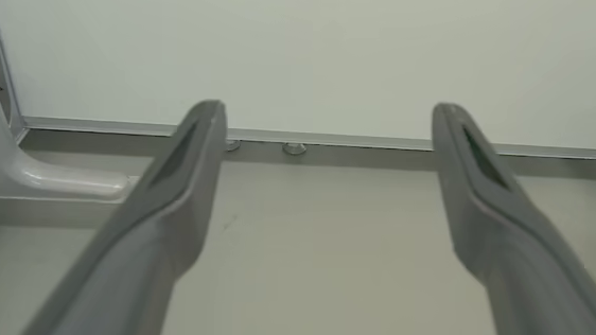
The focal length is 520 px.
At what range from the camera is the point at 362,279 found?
0.690 m

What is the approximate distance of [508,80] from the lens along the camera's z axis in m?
0.717

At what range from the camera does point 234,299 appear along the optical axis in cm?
65.5

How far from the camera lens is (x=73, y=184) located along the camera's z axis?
645mm

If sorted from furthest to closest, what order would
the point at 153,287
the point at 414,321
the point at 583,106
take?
the point at 583,106, the point at 414,321, the point at 153,287

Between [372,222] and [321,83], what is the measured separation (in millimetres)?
222

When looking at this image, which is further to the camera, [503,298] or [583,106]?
[583,106]

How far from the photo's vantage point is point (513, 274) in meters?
0.078

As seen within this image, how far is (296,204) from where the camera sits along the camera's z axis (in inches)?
30.89

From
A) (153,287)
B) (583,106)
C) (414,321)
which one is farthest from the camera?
(583,106)

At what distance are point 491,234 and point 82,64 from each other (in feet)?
2.303

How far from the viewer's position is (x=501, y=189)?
0.090 meters

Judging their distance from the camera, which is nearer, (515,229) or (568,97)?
(515,229)

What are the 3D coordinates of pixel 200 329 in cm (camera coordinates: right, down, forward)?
(-11.3, 19.0, 62.2)

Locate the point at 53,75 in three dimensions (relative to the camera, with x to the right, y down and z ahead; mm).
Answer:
(-334, -127, 701)

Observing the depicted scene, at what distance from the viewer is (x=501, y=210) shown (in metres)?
0.086

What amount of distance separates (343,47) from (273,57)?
0.315 ft

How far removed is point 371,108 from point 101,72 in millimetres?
384

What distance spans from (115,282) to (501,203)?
0.206 feet

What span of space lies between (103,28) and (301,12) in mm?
258

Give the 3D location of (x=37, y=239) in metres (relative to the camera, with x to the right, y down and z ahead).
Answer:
(-0.346, 0.095, 0.697)

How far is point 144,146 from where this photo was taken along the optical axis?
826mm
